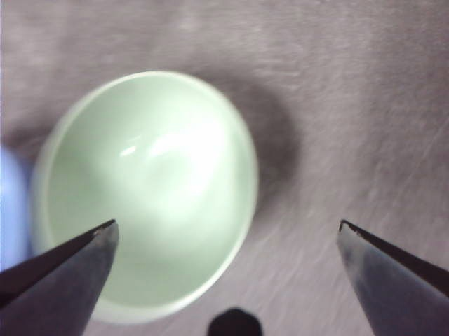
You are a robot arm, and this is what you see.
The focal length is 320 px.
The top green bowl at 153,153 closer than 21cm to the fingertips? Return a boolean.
true
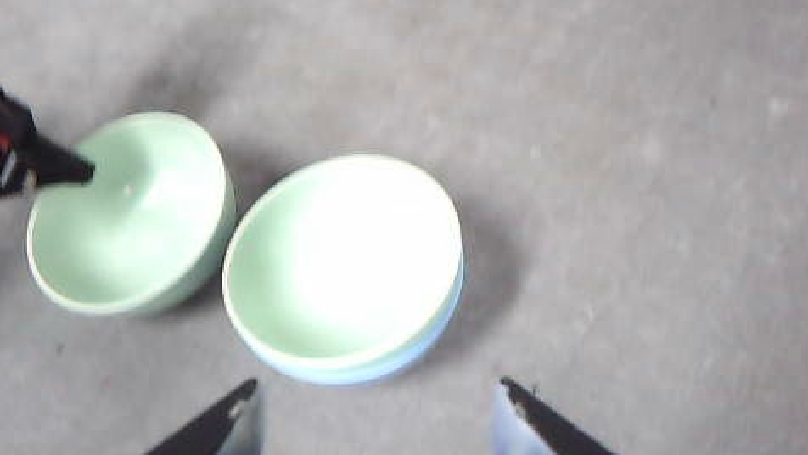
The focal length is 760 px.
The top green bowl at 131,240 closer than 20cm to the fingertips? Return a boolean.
false
